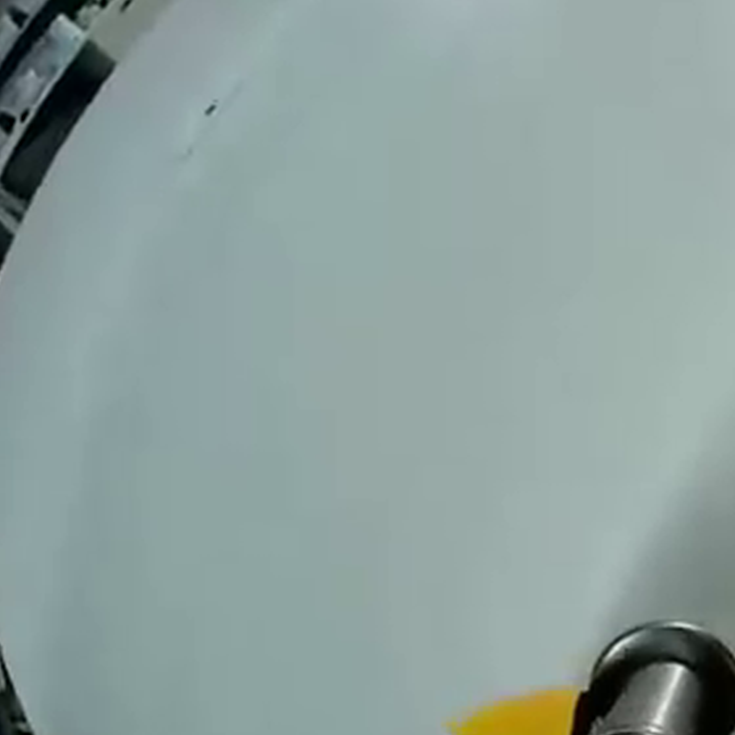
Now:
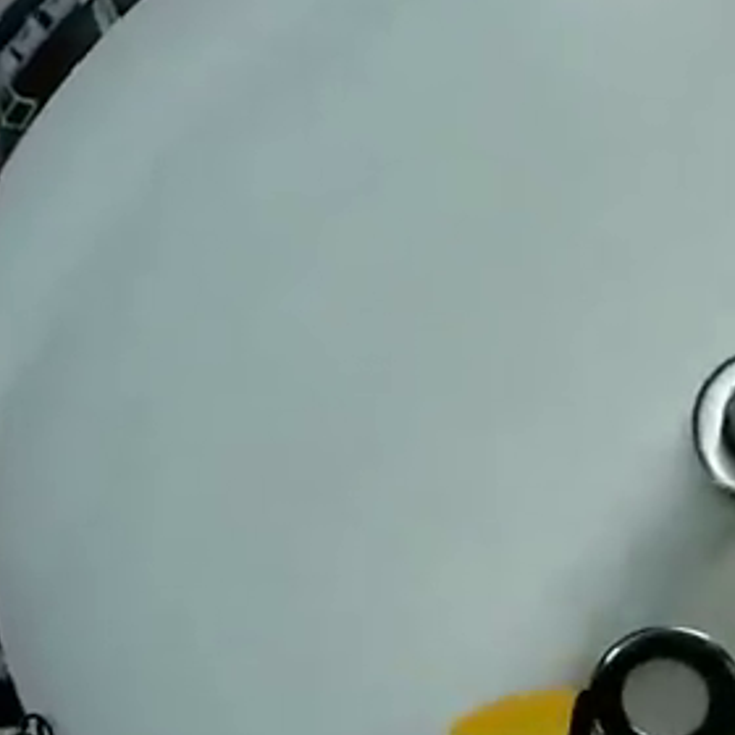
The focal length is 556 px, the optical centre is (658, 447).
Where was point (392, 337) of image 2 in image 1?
[342, 631]
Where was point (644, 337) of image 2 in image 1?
[547, 597]
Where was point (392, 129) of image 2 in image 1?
[265, 400]
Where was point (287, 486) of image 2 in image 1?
out of view
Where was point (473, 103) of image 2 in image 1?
[324, 354]
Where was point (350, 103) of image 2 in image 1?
[221, 369]
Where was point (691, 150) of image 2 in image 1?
[537, 361]
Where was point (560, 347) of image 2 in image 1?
[479, 622]
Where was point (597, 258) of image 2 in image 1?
[482, 523]
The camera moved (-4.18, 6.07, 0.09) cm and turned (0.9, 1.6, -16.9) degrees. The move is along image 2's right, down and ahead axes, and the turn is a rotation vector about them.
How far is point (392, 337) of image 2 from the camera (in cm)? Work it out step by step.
In image 1: (342, 631)
Lens distortion: too large to triangulate
Depth by eye ~ 14.6 cm
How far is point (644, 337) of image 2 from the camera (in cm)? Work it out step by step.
In image 1: (547, 597)
Lens distortion: small
With the camera's turn undone = (547, 597) rotated by (-0.9, -1.6, 16.9) degrees = (490, 566)
Parallax in y = 566 - 337 = 229 px
Pixels from centre = 566 - 447 = 119 px
Depth = (focal length * move down - pixels from centre * move ahead) / parallax = (556 * 6.07 - 119 * 0.09) / 229 = (3374.92 - 10.71) / 229 = 3364.21 / 229 = 14.7 cm
